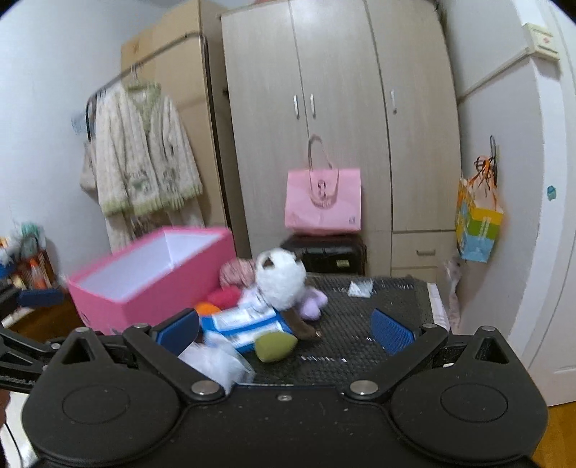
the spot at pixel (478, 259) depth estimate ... 723 millimeters
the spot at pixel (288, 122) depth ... 1086 millimeters
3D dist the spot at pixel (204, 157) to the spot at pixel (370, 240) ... 954 millimeters
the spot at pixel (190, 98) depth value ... 1227 millimeters
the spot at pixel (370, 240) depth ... 1200 millimeters
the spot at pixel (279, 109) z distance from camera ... 1075 millimeters
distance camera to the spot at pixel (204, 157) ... 1340 millimeters
